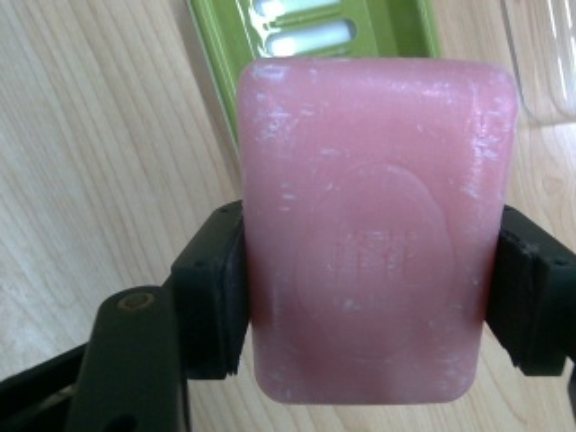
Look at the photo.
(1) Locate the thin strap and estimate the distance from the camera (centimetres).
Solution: Thin strap not found.
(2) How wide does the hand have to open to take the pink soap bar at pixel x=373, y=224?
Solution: 4.7 cm.
